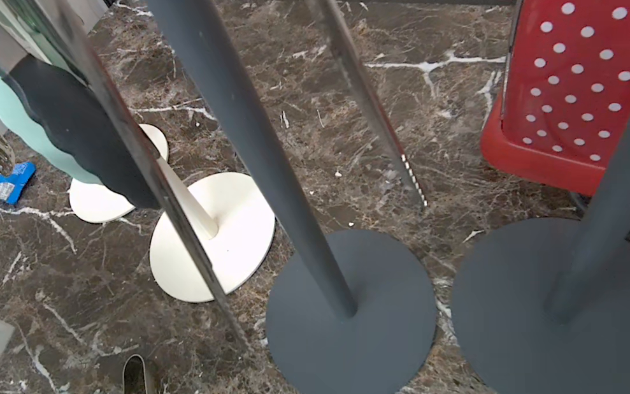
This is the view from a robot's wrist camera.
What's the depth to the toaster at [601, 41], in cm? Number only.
25.5
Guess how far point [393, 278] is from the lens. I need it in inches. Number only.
13.9
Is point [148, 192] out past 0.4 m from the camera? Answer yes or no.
no
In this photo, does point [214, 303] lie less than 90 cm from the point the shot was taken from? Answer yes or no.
yes
